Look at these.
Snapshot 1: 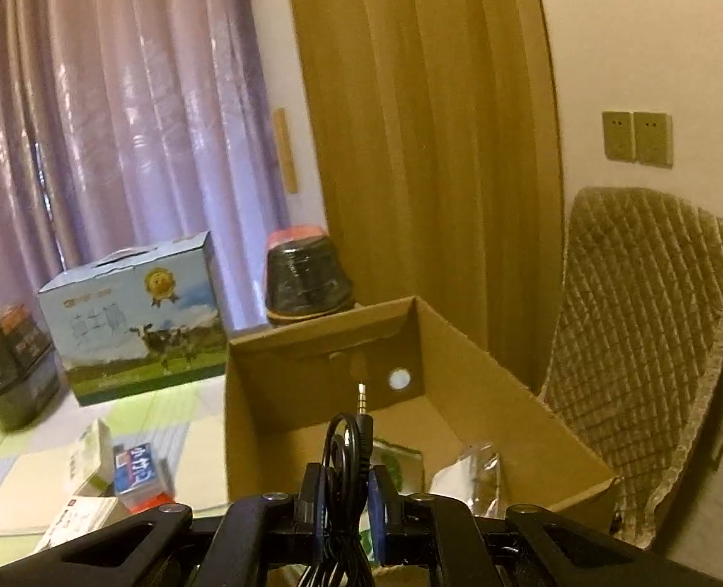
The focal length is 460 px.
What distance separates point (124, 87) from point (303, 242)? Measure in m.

1.185

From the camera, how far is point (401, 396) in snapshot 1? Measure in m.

0.542

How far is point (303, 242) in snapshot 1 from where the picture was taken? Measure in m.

0.633

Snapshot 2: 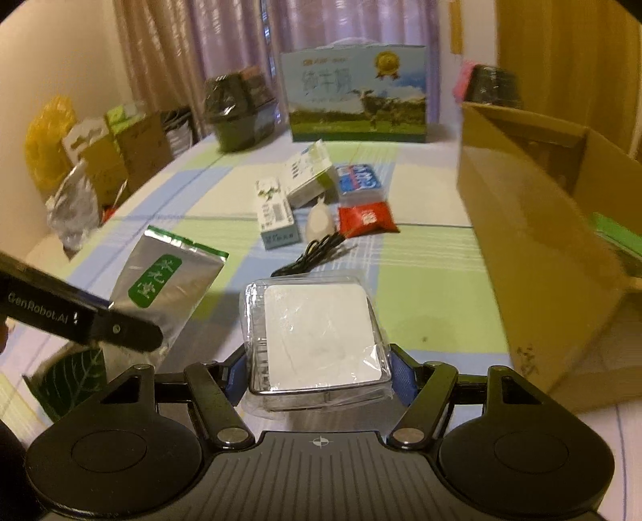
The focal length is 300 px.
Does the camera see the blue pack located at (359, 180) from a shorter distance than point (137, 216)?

yes

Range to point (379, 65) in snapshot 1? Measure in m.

0.757

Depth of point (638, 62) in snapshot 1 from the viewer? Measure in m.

0.609

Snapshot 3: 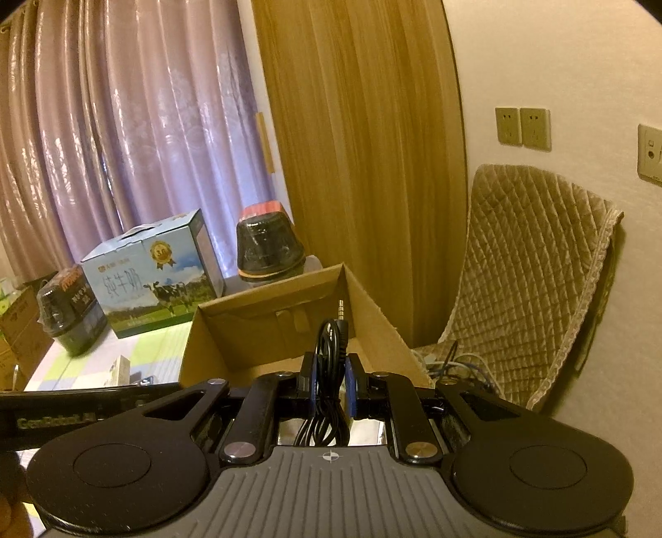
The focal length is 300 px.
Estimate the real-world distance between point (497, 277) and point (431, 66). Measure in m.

0.552

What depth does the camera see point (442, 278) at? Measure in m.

0.911

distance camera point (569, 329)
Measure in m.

0.438

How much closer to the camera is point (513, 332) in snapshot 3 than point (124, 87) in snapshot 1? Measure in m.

0.725

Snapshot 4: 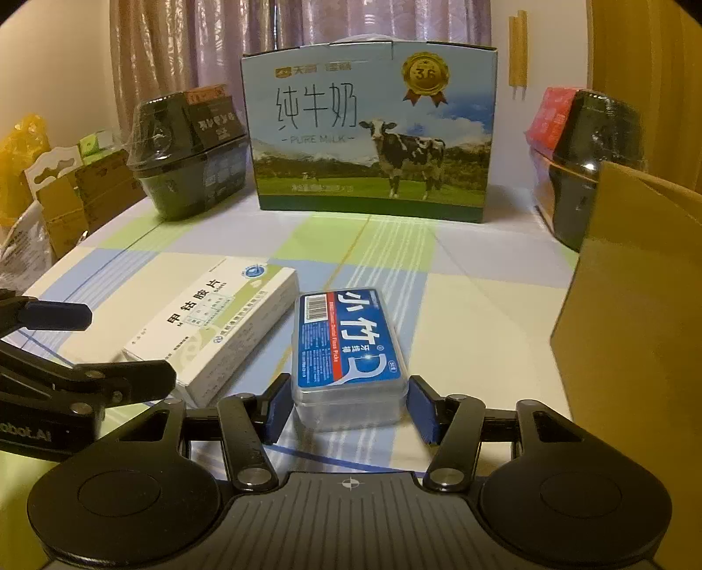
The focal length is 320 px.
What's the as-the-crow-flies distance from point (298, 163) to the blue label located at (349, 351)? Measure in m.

0.275

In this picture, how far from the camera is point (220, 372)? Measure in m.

0.176

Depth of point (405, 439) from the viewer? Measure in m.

0.153

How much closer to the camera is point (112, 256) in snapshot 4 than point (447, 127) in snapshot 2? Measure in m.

0.261

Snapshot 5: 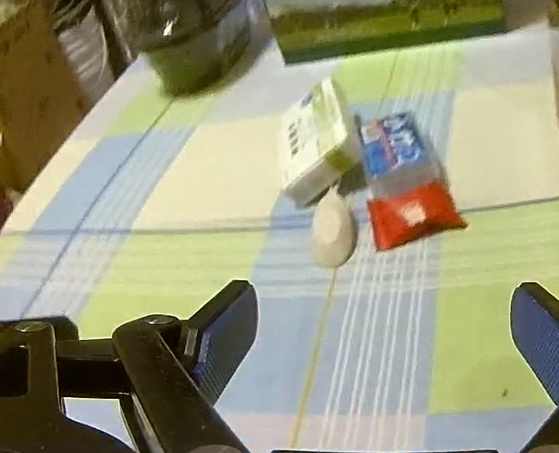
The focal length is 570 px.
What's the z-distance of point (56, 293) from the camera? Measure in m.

0.499

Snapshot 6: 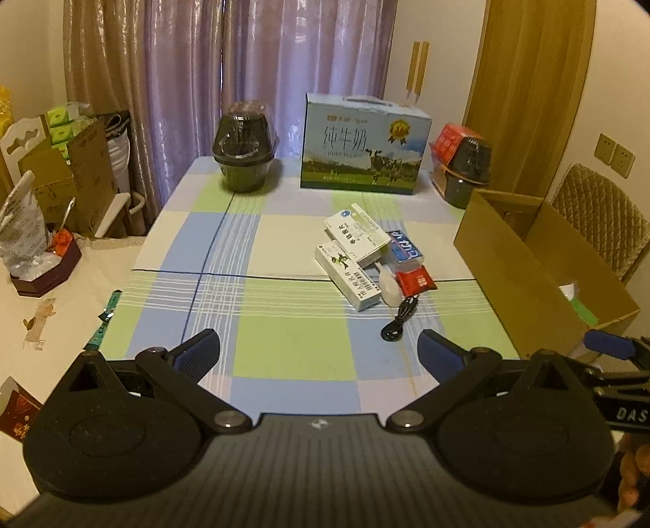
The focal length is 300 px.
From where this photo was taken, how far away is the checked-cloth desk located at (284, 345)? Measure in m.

0.365

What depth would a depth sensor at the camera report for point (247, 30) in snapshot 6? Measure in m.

1.108

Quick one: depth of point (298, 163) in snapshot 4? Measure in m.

0.343

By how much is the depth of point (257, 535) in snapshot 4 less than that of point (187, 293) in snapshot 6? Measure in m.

0.367

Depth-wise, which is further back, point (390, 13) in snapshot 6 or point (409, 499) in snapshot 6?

point (390, 13) in snapshot 6

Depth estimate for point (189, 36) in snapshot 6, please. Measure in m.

1.071

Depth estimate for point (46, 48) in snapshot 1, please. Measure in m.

1.211

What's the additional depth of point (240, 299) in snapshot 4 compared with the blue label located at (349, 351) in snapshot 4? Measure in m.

0.067

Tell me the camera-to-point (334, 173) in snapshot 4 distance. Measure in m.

0.342

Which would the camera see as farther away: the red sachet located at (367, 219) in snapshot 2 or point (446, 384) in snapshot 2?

red sachet located at (367, 219) in snapshot 2

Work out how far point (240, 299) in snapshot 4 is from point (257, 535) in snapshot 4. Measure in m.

0.179

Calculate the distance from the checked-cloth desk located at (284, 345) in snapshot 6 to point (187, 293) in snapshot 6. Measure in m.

0.164

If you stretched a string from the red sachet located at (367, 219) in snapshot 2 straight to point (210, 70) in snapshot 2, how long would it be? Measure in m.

1.540

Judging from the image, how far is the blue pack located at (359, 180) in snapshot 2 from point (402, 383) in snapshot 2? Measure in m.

0.293

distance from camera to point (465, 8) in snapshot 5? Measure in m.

0.577

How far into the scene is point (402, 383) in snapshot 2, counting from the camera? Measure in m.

0.107

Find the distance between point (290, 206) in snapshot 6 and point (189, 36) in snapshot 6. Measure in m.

1.206

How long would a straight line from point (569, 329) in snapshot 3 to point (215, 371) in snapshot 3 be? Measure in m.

0.592

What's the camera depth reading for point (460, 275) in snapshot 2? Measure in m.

0.263

